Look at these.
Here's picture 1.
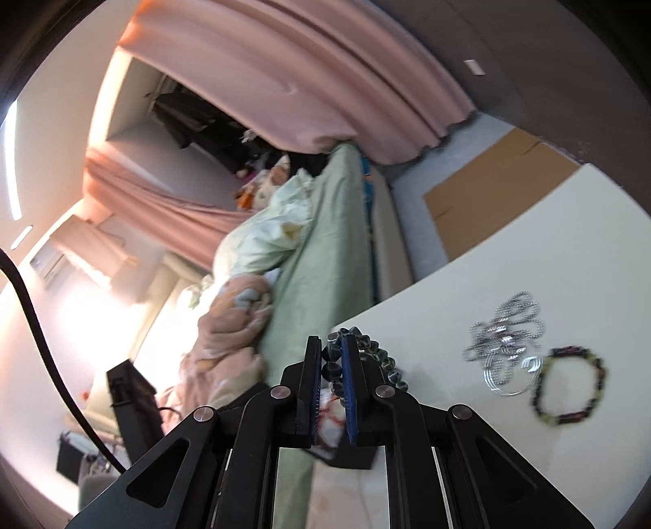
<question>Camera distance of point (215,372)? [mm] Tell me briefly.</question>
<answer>Estimated at 549 millimeters.</answer>
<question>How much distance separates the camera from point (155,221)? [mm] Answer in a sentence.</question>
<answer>It's roughly 1850 millimeters from the lens.</answer>
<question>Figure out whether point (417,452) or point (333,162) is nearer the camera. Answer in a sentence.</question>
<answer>Point (417,452) is closer to the camera.</answer>
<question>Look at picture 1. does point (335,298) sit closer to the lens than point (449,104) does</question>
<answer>Yes.</answer>
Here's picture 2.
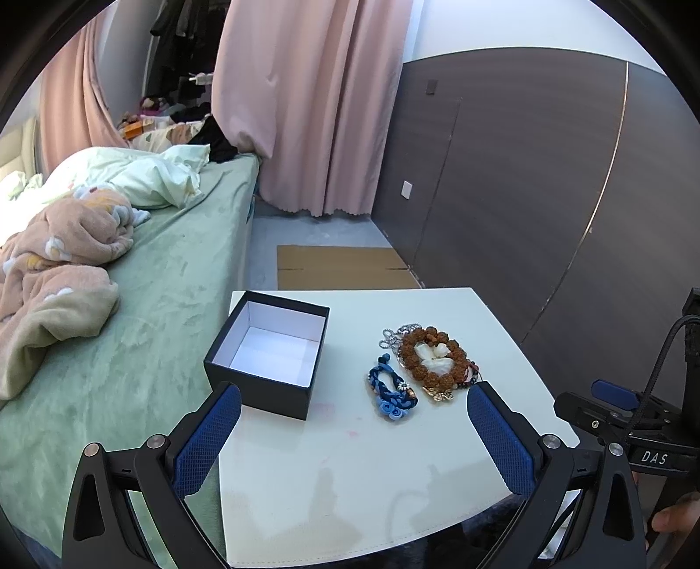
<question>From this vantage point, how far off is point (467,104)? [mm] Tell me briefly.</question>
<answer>Estimated at 872 millimeters.</answer>
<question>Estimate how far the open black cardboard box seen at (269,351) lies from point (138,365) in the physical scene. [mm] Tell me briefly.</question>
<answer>174 millimeters or so.</answer>
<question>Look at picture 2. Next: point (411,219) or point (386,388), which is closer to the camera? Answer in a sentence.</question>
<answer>Point (386,388) sits closer.</answer>
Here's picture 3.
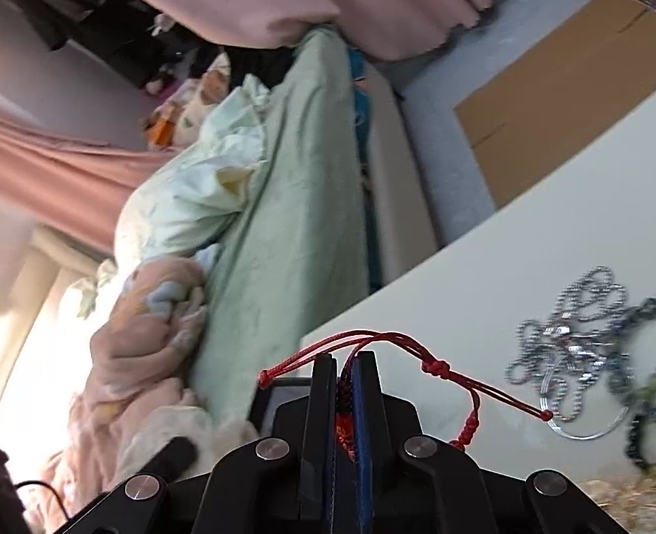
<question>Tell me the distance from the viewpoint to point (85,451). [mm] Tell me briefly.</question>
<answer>648 millimeters.</answer>
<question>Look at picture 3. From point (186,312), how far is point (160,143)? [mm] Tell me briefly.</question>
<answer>About 1438 millimeters apart.</answer>
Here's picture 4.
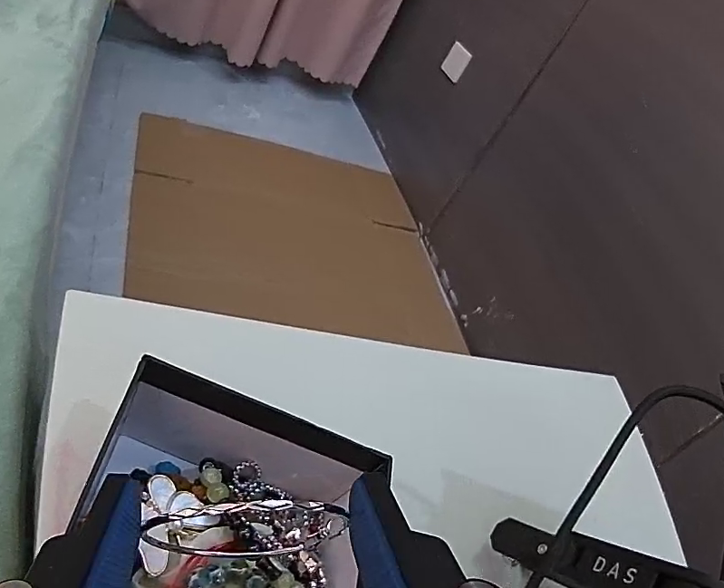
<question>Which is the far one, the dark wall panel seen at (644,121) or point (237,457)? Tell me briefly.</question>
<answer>Probably the dark wall panel seen at (644,121).</answer>
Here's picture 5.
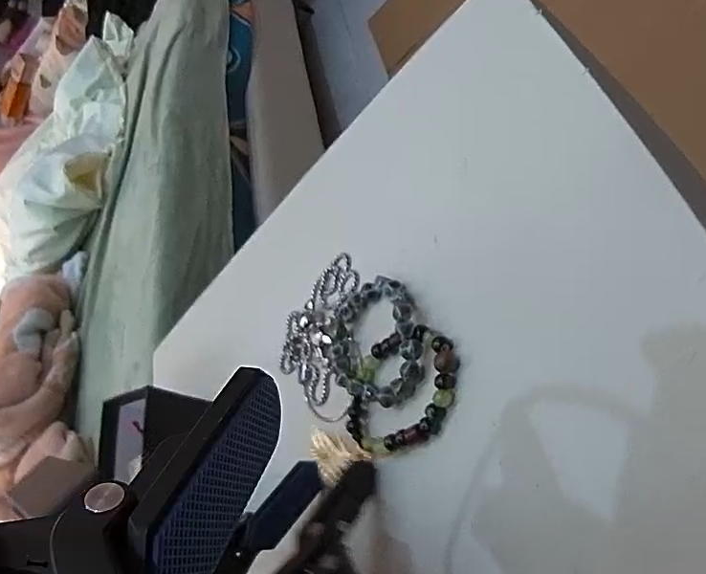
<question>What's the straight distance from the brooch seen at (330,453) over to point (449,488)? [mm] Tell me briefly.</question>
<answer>~80 millimeters</answer>
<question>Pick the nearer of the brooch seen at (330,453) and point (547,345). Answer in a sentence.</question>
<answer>That's point (547,345).</answer>
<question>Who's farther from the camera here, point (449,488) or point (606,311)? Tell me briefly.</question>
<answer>Point (449,488).</answer>
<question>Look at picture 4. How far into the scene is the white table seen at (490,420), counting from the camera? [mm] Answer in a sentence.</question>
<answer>The white table seen at (490,420) sits about 345 millimeters away.</answer>
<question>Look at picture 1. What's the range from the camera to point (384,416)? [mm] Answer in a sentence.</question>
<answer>The depth is 68 millimeters.</answer>
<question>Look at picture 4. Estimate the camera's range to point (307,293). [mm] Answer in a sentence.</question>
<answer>It's roughly 1020 millimeters from the lens.</answer>
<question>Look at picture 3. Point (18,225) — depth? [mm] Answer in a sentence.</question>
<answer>The depth is 2078 millimeters.</answer>
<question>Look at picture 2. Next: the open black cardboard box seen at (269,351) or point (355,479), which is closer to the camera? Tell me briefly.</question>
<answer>Point (355,479).</answer>
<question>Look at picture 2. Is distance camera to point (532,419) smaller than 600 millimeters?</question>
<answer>Yes.</answer>
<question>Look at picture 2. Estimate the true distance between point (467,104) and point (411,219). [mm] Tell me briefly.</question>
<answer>Looks like 682 millimeters.</answer>
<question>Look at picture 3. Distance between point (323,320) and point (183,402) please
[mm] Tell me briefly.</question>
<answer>Best guess: 210 millimeters.</answer>
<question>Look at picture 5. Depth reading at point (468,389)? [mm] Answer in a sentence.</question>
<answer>The camera is 238 millimeters from point (468,389).</answer>
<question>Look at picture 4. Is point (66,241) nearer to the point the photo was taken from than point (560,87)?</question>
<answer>Yes.</answer>
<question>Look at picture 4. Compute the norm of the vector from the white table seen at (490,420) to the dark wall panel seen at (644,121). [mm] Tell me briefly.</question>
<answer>Looks like 730 millimeters.</answer>
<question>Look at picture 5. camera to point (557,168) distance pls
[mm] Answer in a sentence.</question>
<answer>Its depth is about 226 millimeters.</answer>
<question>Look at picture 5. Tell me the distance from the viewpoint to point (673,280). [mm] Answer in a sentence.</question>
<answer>I'd say 173 millimeters.</answer>
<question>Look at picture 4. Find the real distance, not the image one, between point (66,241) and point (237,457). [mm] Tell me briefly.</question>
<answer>Around 768 millimeters, point to point.</answer>
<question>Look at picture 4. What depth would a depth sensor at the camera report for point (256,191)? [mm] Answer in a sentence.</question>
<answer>Its depth is about 1161 millimeters.</answer>
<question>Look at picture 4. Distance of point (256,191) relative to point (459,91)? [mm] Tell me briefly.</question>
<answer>Roughly 551 millimeters.</answer>
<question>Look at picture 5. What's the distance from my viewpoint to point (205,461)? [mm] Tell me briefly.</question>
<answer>Roughly 93 millimeters.</answer>
